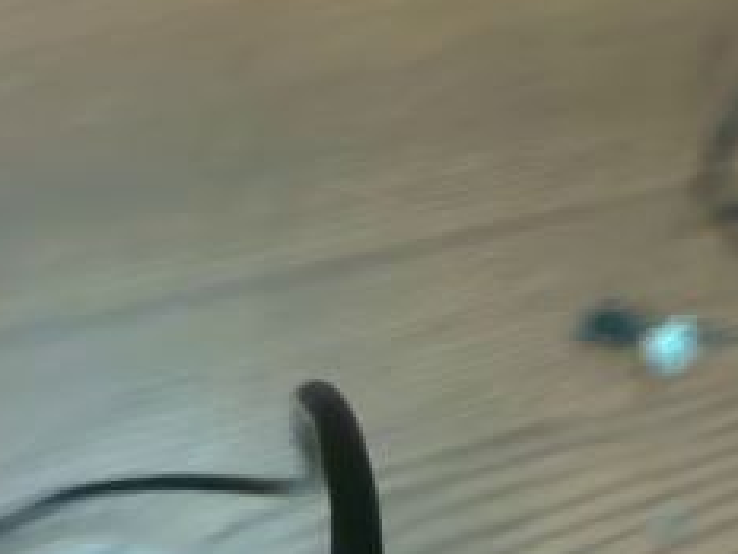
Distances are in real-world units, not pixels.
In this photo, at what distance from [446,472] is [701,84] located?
0.221m

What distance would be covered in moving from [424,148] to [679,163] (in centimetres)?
11.3

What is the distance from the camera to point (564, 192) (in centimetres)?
43.4

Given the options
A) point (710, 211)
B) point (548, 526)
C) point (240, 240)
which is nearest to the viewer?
point (548, 526)

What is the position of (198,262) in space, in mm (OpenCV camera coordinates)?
(-65, -5, 397)

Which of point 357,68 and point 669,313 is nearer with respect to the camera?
point 669,313

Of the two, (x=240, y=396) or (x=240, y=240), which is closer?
(x=240, y=396)

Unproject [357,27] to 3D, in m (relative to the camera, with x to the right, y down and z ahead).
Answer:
(-0.005, -0.109, 0.453)

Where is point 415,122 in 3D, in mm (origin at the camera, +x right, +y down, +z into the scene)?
(20, -65, 438)

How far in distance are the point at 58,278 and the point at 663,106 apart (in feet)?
0.882

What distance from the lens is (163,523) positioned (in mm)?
355

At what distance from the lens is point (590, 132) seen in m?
0.449

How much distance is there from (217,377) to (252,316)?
0.027 meters

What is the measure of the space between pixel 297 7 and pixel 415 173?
0.094 m

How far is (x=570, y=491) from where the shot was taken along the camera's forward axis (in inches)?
14.99

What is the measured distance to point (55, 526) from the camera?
35.0cm

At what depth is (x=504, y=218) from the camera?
16.72 inches

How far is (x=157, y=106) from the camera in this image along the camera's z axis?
1.387 ft

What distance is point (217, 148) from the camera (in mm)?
419

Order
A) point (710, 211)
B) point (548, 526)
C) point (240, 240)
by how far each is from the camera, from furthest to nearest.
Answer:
1. point (710, 211)
2. point (240, 240)
3. point (548, 526)

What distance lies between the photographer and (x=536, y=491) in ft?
1.243

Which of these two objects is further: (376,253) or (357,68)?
(357,68)

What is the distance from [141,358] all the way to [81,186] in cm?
7.5
